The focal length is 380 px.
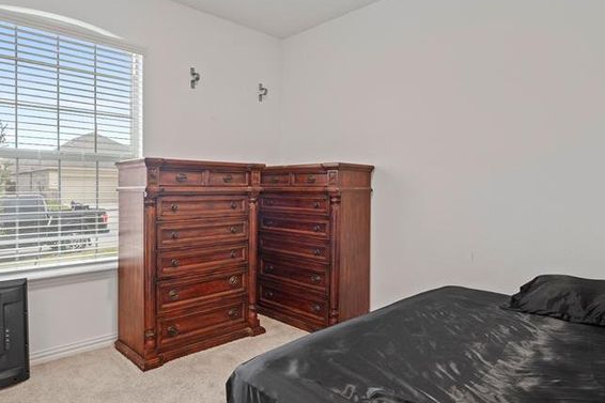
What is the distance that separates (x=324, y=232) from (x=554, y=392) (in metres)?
1.90

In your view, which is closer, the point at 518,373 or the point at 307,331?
the point at 518,373

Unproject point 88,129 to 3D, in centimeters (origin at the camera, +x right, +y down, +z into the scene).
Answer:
(-162, -54, 264)

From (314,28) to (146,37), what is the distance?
5.59 ft

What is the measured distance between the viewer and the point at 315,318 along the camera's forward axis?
321cm

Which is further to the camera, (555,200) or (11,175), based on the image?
(555,200)

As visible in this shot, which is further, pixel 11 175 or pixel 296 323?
pixel 296 323

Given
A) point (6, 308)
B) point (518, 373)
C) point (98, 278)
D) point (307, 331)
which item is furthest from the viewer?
point (307, 331)

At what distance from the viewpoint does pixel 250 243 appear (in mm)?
3036

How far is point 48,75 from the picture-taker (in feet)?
7.91

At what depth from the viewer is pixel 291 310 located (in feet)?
11.1

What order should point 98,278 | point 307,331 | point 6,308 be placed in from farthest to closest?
point 307,331 > point 98,278 > point 6,308

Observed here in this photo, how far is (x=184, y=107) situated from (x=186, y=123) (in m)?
0.14

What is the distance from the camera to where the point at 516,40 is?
2.80m

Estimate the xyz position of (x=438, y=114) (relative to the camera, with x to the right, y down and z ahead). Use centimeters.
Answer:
(98, -66, 313)

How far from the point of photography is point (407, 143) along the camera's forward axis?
10.8 feet

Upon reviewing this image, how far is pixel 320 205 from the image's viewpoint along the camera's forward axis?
3.17 meters

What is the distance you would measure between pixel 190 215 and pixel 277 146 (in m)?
1.78

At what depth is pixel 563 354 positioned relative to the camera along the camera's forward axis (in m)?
1.73

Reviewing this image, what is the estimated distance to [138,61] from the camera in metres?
2.92

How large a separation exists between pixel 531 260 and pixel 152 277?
2.45m

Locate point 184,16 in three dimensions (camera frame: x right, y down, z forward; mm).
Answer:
(-1049, -1619, 3191)

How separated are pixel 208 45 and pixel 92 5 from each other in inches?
42.4
